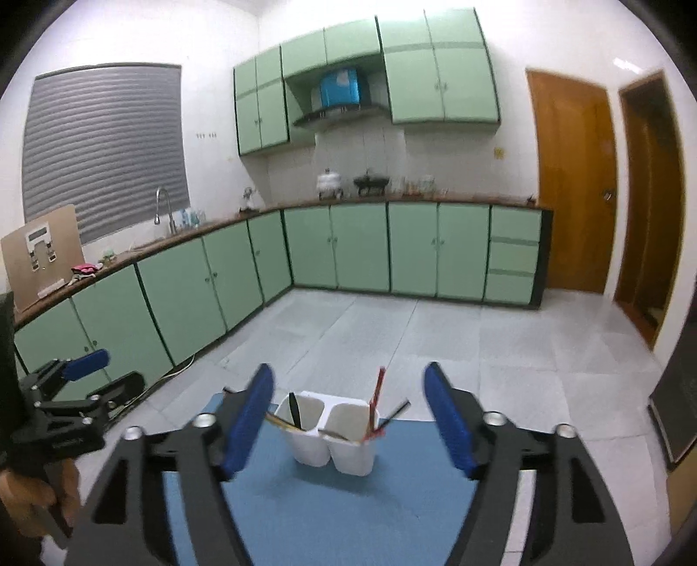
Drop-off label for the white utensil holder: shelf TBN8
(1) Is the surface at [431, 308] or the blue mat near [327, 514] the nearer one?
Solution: the blue mat near [327, 514]
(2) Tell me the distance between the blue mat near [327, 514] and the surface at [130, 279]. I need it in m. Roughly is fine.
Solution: approximately 1.4 m
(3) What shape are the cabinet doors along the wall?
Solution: Flat rectangles
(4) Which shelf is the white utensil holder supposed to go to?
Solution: It should go to shelf TBN8.
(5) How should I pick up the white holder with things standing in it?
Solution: Grip it gently by its rim and keep it upright so nothing spills out.
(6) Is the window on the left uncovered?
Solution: No, a grey blind is covering it.
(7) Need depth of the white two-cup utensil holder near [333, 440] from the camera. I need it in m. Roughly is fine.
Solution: approximately 0.3 m
